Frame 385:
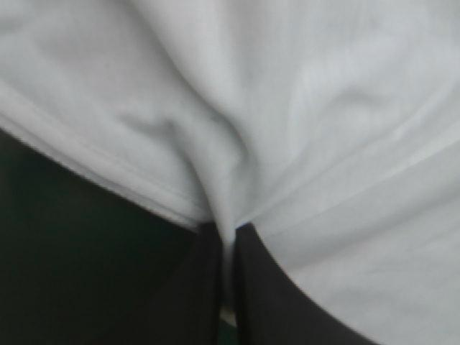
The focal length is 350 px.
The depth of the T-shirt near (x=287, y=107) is 11 centimetres.
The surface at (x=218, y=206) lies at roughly 11 centimetres from the camera.
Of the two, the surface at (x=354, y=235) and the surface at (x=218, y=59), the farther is the surface at (x=354, y=235).
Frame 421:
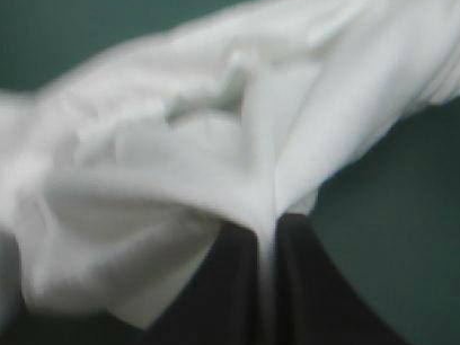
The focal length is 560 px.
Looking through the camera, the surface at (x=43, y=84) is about 41 centimetres away.
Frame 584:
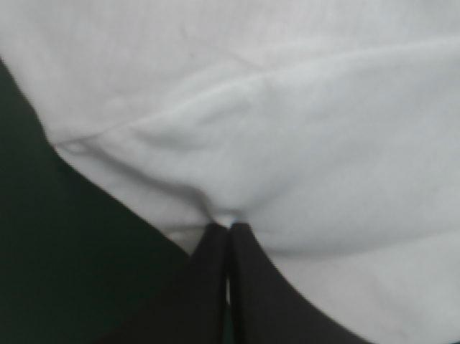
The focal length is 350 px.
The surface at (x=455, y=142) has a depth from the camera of 12 centimetres.
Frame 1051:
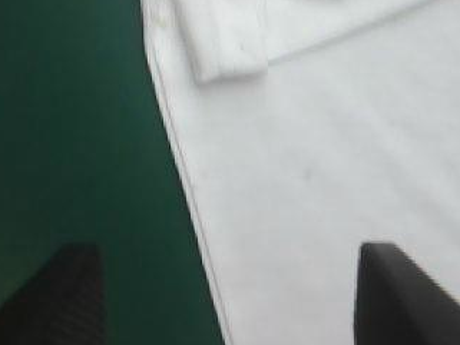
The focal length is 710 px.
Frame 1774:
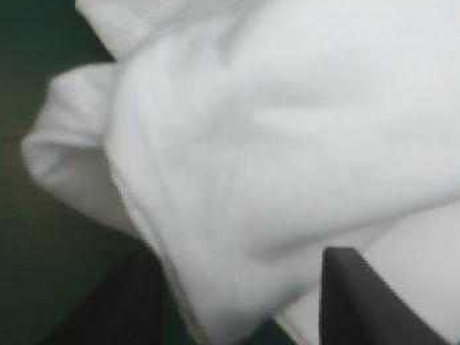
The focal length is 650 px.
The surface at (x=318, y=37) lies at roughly 14 centimetres from the camera.
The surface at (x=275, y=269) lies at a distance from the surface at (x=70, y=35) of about 8 centimetres.
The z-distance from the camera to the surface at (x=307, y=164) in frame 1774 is 15 centimetres.
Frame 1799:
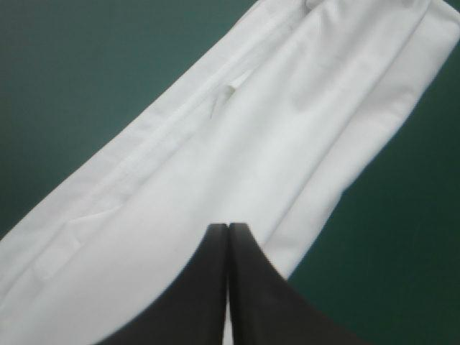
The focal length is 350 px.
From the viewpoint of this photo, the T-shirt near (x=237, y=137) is 25 centimetres away.
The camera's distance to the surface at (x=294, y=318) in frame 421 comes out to 8 centimetres.
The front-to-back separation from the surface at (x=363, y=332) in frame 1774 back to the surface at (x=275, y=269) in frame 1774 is 7 centimetres.
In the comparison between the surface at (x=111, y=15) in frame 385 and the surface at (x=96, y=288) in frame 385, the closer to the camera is the surface at (x=111, y=15) in frame 385.
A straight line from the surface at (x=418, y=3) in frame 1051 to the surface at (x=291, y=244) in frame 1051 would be 11 centimetres long.
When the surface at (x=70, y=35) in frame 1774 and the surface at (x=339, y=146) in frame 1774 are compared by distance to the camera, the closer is the surface at (x=339, y=146) in frame 1774.
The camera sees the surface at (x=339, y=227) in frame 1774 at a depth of 15 centimetres.
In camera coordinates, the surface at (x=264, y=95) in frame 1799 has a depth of 26 centimetres.
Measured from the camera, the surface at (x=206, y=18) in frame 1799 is 26 centimetres away.
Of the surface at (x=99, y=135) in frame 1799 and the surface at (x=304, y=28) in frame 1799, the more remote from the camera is the surface at (x=304, y=28) in frame 1799.
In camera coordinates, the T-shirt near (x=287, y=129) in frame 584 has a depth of 11 centimetres.
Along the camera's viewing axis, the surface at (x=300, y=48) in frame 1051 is 29 centimetres out.
